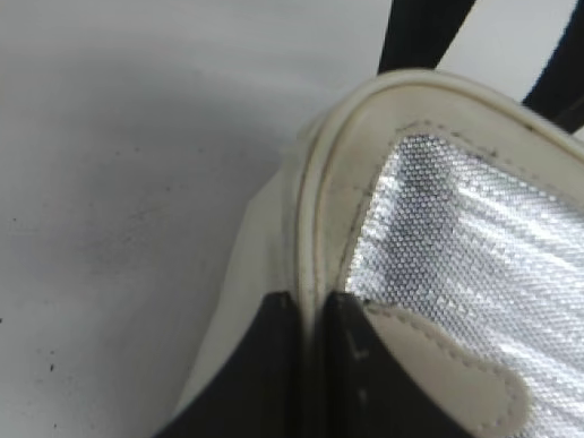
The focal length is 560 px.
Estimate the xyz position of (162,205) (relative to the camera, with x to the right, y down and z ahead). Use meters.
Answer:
(-0.066, -0.007, 0.284)

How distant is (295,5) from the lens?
30.0 cm

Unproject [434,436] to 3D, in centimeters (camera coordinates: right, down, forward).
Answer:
(1.8, 2.7, 7.1)

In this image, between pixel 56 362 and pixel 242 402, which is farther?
pixel 56 362

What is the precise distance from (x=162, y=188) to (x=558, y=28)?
23.4 cm

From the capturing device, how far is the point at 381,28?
30.1 cm

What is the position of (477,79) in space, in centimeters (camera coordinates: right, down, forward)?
(10.1, -7.6, 30.0)

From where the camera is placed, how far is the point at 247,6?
0.299 m

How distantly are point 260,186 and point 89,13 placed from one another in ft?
0.430

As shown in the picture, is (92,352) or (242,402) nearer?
(242,402)

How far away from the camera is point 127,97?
29.0cm

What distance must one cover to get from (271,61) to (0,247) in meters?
0.165

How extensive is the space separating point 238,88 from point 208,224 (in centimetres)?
7.4

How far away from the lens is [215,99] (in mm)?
291

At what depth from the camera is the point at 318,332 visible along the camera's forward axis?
11.0 cm

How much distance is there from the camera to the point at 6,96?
28.7cm

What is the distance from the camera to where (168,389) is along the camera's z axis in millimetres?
274

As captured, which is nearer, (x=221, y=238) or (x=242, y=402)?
(x=242, y=402)

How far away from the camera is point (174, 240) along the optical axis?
282 millimetres

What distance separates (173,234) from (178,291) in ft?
0.092

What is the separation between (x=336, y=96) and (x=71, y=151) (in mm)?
140
